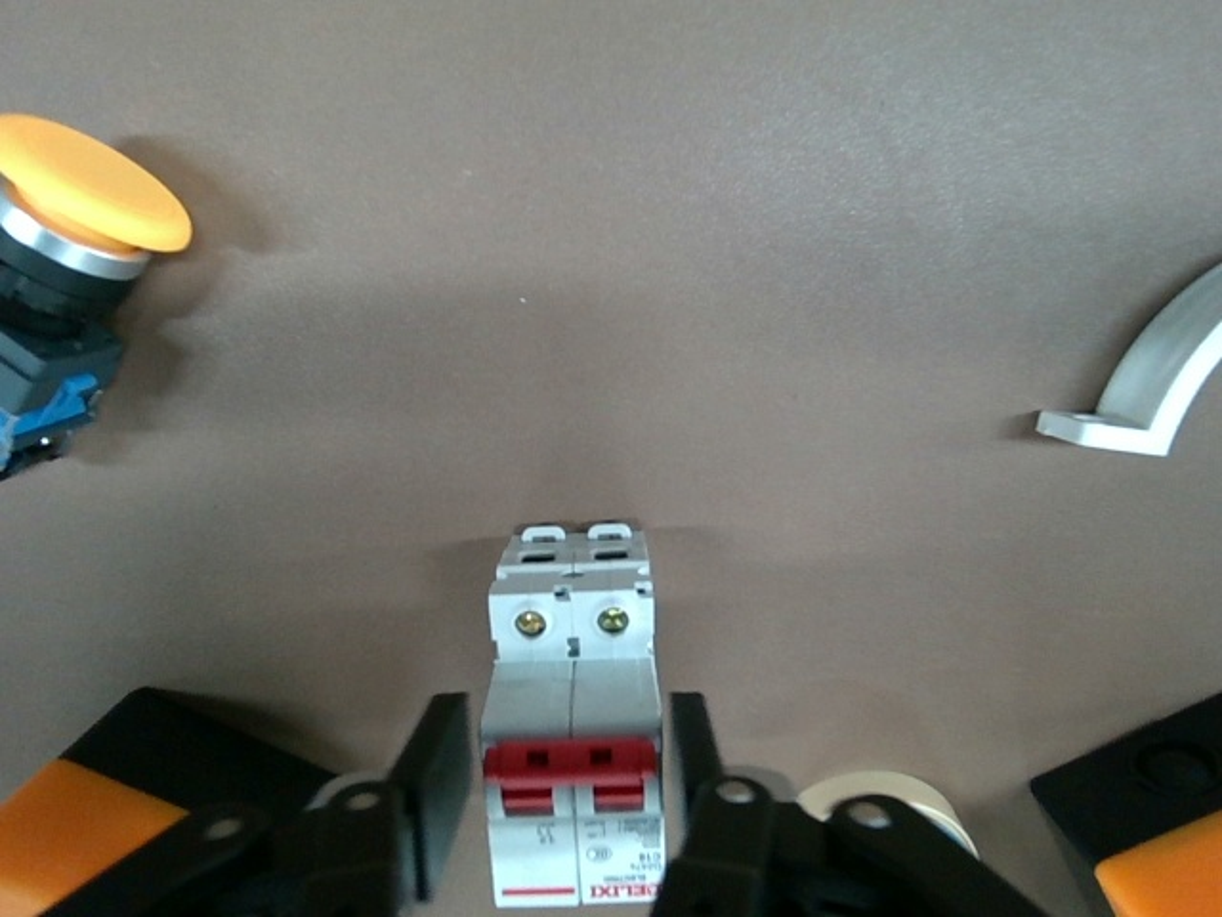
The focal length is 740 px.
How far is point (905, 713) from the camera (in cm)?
21.5
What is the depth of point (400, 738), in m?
0.216
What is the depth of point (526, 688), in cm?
15.2
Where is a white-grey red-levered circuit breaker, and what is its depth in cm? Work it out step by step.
Location: (569, 730)
Endpoints: (484, 717), (660, 712)
Size in pixels = √((660 − 484)² + (717 − 712)²) = 176 px
Real size ≈ 3.4 cm
Distance = focal length × real size ÷ size in pixels = 740 × 3.4 ÷ 176 = 14.3 cm
